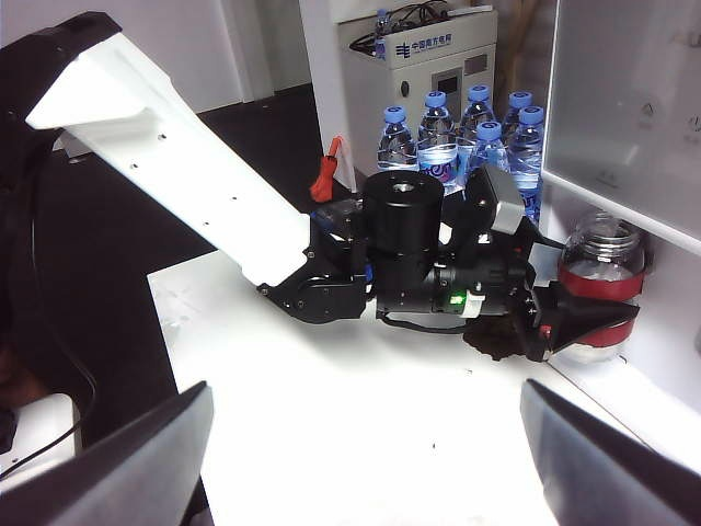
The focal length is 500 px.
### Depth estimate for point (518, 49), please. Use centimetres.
231.6 centimetres

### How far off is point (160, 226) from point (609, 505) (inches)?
105.4 inches

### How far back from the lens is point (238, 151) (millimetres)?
3239 millimetres

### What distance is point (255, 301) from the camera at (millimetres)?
680 millimetres

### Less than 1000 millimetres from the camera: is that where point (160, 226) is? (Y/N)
N

